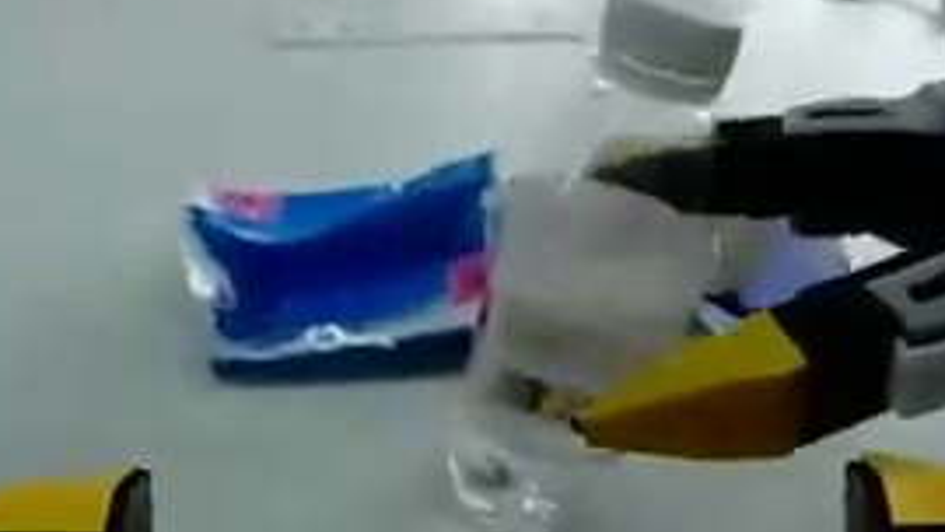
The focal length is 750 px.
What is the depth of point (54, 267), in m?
0.292
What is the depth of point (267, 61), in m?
0.512
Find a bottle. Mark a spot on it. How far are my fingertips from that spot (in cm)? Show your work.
Where the fingertips would meet: at (465, 446), depth ~ 12.4 cm
Bottle: at (600, 271), depth ~ 17.0 cm
Ahead = object depth - fingertip depth = 17.0 - 12.4 = 4.6 cm
Right of the fingertips ~ 3.1 cm
Down from the fingertips ~ -2.5 cm
Straight-line distance = sqrt(ahead**2 + right**2 + down**2) = sqrt(4.6**2 + 3.1**2 + (-2.5)**2) = 6.1 cm
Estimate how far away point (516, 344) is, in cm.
18.4
